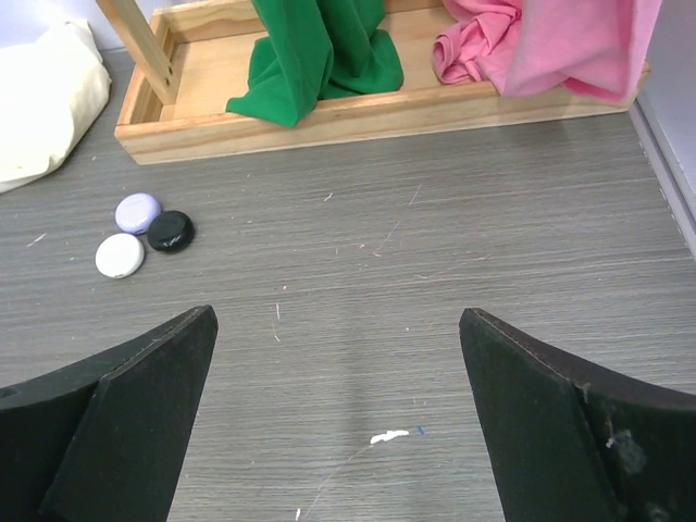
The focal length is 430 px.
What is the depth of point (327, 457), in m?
0.343
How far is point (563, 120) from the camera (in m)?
0.465
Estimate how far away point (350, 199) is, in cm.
45.4
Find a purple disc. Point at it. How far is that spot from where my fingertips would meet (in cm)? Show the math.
Where the fingertips would meet: at (335, 317), depth ≈ 14.9 cm
Purple disc: at (138, 209), depth ≈ 46.1 cm
Forward = object depth - fingertip depth = 46.1 - 14.9 = 31.2 cm
Right of the fingertips ≈ -21.9 cm
Down from the fingertips ≈ -7.9 cm
Straight-line distance = √(forward² + right² + down²) = √(31.2² + (-21.9)² + (-7.9)²) = 38.9 cm
